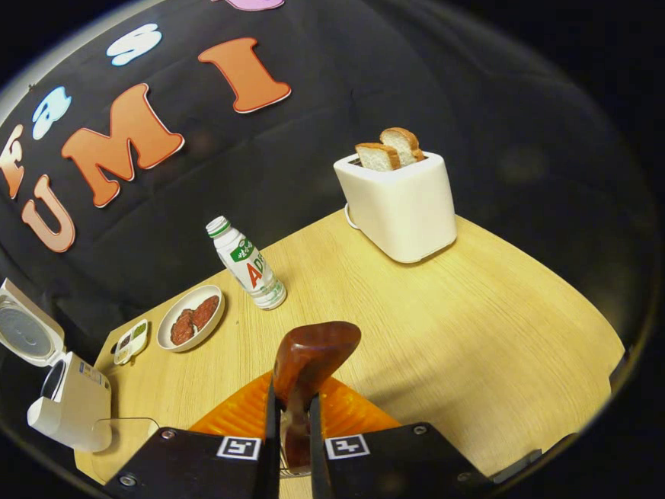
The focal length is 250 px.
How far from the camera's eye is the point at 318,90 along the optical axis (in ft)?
1.656

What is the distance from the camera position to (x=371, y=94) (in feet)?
1.757

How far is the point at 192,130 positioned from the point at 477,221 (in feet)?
3.064

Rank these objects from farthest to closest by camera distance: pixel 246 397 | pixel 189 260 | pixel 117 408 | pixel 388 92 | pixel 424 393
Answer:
pixel 189 260, pixel 388 92, pixel 117 408, pixel 424 393, pixel 246 397

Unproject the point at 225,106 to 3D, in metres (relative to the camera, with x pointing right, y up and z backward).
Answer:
(-0.240, 0.411, -0.463)

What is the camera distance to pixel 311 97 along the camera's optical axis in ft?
1.678

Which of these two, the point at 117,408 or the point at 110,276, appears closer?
the point at 117,408

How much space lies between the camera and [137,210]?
0.509 m

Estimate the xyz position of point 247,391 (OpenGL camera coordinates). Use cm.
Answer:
(-3.9, -8.1, -9.7)

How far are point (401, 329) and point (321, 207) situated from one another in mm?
481

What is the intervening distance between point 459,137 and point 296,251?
0.659 m

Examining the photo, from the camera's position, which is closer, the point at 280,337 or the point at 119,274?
the point at 280,337

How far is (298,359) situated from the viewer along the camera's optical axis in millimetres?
79

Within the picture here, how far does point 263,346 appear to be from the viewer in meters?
0.331

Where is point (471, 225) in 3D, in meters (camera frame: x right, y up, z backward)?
(0.247, 0.050, -0.380)

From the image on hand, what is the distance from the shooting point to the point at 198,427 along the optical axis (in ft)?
0.200

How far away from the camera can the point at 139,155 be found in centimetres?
43.8

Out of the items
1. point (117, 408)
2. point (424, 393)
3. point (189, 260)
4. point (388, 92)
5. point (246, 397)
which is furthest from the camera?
point (189, 260)

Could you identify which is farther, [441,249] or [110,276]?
[110,276]

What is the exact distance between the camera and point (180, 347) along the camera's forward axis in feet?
1.203

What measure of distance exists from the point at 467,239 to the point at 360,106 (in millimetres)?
475

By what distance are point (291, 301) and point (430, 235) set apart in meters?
0.256

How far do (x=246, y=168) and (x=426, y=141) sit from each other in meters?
0.525
